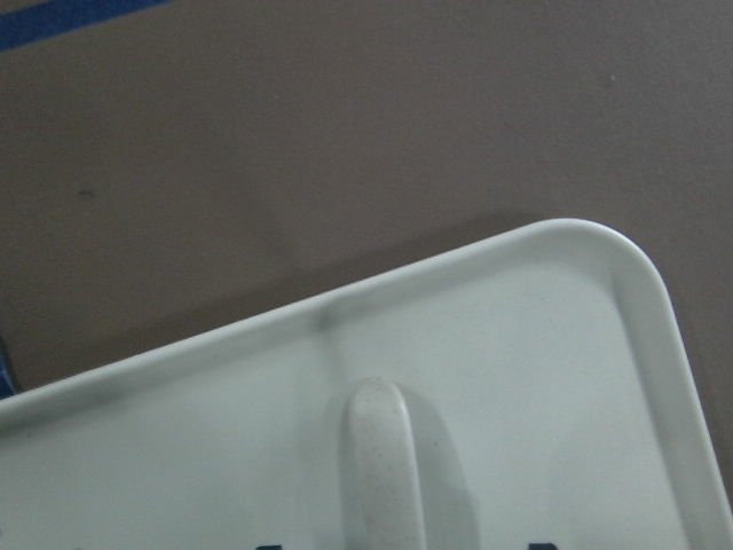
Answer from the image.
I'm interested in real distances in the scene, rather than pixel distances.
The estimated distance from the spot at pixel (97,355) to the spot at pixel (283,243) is sixty-three millimetres.
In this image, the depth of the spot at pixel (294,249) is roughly one hundred sixty-two millimetres.
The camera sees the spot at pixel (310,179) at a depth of one hundred sixty-two millimetres.
